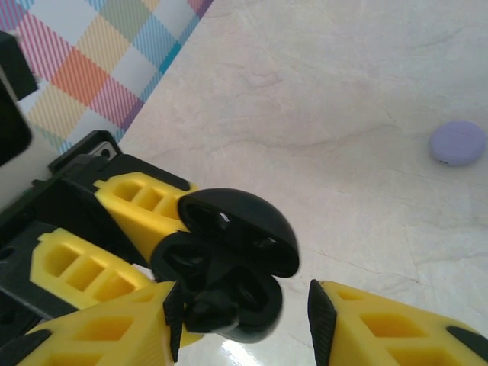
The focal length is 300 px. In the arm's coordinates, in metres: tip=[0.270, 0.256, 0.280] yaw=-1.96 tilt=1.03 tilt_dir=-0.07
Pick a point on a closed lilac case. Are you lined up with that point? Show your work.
Closed lilac case: pixel (458, 142)
Spot straight below the gripper: (247, 297)
Gap right in the picture ≈ 0.125 m
Gap up in the picture ≈ 0.169 m
Picture right, in the arm's axes = (cos(yaw), sin(yaw)) = (cos(-1.96), sin(-1.96)) = (-0.379, -0.925)
Picture up, in the arm's axes = (-sin(yaw), cos(yaw)) = (0.925, -0.379)
Move = gap right × picture right + gap up × picture up = 0.125 × (-0.379, -0.925) + 0.169 × (0.925, -0.379) = (0.109, -0.180) m
Target = tip + move = (0.270, 0.256) + (0.109, -0.180) = (0.379, 0.076) m
Length of the move = √(0.109² + (-0.180)²) = 0.210 m
Lined up (within 0.02 m)? 0.210 ≥ 0.02, so no
